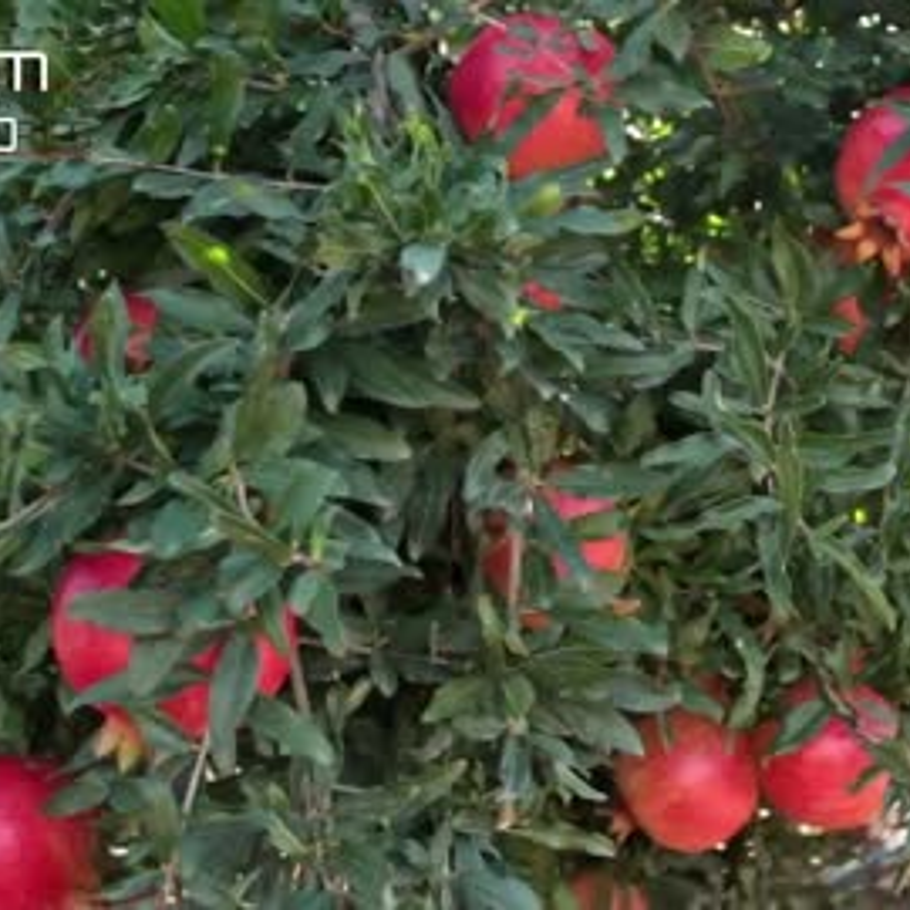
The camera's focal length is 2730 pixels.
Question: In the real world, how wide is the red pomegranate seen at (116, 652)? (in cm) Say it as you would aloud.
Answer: Ten centimetres

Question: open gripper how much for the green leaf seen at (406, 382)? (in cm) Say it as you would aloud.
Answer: Two centimetres

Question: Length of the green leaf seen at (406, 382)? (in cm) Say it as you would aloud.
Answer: Six centimetres

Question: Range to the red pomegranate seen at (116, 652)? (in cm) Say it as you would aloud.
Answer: One hundred twenty centimetres

